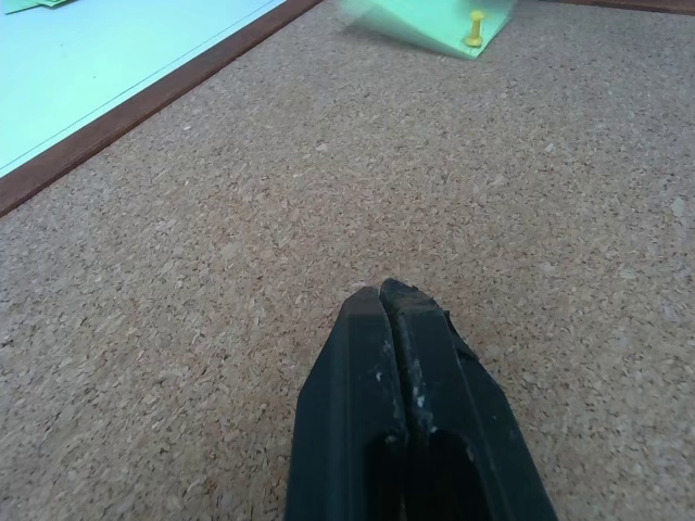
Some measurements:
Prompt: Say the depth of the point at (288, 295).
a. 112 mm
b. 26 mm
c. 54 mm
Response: a

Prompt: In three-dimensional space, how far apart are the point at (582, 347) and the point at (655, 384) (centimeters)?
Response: 1.5 cm

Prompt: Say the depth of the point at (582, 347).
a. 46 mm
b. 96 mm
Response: b

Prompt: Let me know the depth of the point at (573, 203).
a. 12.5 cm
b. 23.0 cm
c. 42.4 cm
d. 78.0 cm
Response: a

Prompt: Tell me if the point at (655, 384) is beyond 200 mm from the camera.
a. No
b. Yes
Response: a

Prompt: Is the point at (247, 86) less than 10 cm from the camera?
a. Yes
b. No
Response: b

